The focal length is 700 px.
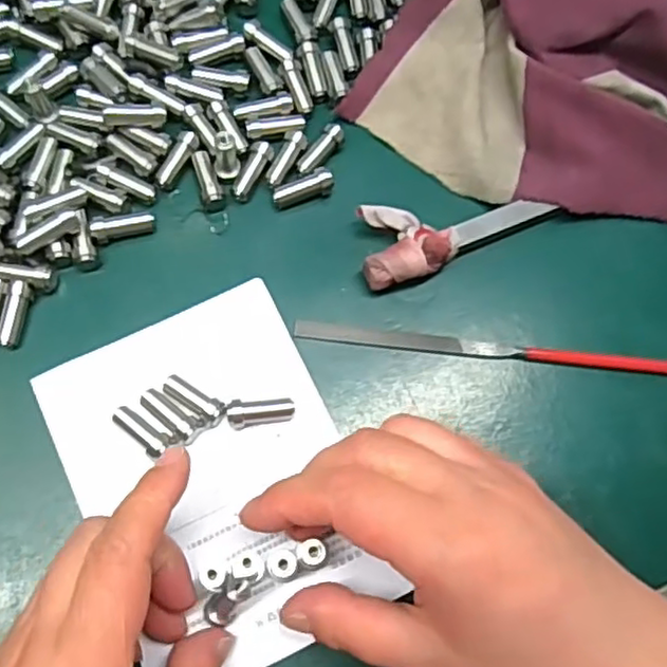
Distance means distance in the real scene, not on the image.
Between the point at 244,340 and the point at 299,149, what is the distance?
3.62 inches

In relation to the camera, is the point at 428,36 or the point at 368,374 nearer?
the point at 368,374

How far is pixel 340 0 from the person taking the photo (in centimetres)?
34.6

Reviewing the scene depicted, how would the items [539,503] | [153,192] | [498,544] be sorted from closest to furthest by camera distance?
[498,544] → [539,503] → [153,192]

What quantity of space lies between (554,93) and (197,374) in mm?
199

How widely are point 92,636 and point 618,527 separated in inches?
8.07

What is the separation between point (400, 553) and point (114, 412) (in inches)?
5.08

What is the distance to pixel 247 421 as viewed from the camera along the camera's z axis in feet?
0.896

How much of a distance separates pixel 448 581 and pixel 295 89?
22.6cm

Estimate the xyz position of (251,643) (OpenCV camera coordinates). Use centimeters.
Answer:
(-3.1, 11.5, 25.3)

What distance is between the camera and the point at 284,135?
31.5 centimetres

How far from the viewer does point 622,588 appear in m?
0.226

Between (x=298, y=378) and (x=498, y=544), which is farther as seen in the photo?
(x=298, y=378)

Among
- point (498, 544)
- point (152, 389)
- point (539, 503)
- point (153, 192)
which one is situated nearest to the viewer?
point (498, 544)

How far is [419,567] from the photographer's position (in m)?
0.205

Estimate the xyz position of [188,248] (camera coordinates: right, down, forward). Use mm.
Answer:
(-63, -37, 302)

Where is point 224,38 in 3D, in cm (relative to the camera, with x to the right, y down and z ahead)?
(-5.1, -13.7, 32.9)

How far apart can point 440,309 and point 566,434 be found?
0.073 meters

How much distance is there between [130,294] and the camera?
0.298 metres

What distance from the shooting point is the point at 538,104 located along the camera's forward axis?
324mm

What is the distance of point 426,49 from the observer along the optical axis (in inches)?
12.98

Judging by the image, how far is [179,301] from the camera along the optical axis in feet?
0.981

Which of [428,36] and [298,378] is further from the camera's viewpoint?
[428,36]
